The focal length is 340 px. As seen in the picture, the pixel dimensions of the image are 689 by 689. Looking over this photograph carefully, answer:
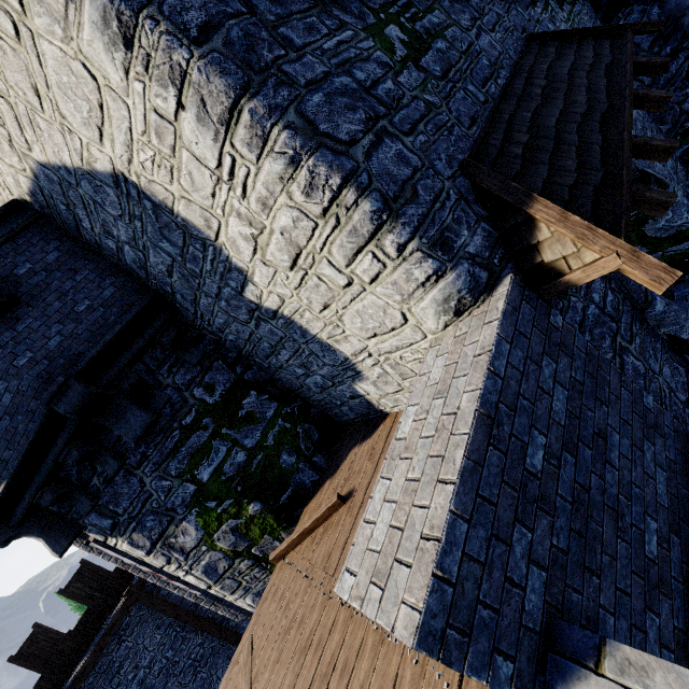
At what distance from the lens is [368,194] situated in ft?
10.2

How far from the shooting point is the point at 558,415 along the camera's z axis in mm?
2959

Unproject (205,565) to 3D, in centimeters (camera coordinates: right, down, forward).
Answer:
(-280, 444, 692)

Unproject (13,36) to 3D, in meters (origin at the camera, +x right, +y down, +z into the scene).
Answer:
(-2.93, -2.73, 3.04)

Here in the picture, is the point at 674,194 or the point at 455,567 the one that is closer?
the point at 455,567

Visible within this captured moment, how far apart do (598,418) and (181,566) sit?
773 centimetres

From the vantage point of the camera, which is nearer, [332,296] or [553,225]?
[553,225]

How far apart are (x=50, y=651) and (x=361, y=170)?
60.2ft

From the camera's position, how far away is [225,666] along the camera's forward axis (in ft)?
43.3

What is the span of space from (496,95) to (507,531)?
520 centimetres

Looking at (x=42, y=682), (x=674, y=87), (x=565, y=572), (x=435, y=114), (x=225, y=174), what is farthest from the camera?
(x=42, y=682)

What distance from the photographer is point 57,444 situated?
216 inches

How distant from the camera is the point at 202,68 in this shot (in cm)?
273

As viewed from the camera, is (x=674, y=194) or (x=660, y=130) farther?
(x=660, y=130)

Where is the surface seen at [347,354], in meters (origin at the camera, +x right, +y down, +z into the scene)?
(0.04, 0.15, 5.00)

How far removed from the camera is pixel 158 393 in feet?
19.6

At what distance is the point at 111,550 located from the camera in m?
8.03

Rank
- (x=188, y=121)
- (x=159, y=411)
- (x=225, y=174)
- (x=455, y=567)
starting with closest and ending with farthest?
1. (x=455, y=567)
2. (x=188, y=121)
3. (x=225, y=174)
4. (x=159, y=411)

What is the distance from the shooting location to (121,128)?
11.1ft

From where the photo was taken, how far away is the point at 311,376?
6191mm

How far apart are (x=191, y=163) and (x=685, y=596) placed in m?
5.95

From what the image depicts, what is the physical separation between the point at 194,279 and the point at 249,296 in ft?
3.30

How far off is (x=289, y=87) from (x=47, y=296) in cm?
507
